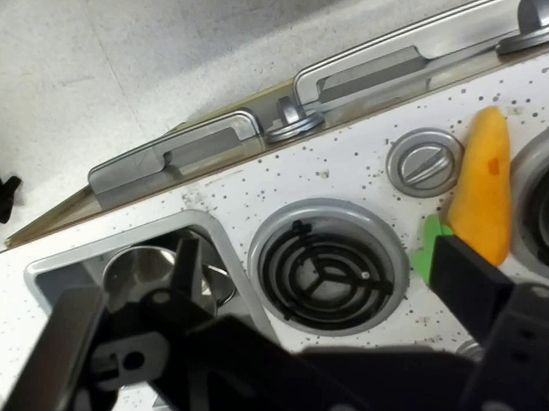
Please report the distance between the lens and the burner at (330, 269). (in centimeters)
approximately 37.1 centimeters
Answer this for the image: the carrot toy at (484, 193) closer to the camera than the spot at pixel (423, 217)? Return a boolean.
true
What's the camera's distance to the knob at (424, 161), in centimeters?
approximately 32.0 centimeters
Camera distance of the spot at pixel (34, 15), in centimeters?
approximately 91.8 centimeters
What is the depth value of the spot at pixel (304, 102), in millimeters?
approximately 459 millimeters
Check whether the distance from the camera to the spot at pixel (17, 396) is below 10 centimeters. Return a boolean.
true
